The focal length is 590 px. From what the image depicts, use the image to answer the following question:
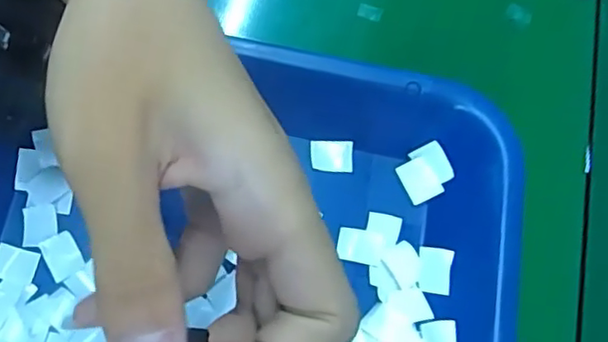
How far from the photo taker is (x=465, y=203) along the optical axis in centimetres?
28.2

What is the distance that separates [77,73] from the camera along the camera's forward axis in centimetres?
15.3

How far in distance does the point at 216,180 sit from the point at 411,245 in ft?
0.519

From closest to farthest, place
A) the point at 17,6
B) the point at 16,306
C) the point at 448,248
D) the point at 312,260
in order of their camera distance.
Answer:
the point at 312,260 → the point at 17,6 → the point at 16,306 → the point at 448,248

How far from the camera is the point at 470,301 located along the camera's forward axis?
26.0 cm

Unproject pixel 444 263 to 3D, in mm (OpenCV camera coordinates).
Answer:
(62, 41, 274)

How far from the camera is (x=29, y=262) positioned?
0.253 m

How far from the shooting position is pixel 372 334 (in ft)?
0.874

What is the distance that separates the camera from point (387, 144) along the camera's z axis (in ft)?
0.973

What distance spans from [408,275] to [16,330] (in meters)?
0.176

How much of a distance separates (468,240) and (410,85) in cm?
7.4

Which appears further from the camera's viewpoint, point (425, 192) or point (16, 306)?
point (425, 192)

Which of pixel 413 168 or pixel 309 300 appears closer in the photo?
pixel 309 300

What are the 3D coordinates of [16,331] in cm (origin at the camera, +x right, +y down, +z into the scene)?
(-12.4, 7.0, 24.2)

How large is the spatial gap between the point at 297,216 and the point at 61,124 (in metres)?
0.065

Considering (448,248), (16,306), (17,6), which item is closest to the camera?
(17,6)

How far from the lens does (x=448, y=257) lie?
0.899 feet

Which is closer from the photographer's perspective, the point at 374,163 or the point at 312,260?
the point at 312,260

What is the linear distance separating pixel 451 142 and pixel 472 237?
0.046 m

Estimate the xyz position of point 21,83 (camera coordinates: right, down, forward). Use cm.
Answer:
(-9.8, -3.0, 19.6)

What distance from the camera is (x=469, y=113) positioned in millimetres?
279

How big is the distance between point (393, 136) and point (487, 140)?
42mm

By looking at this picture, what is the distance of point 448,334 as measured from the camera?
0.853 feet
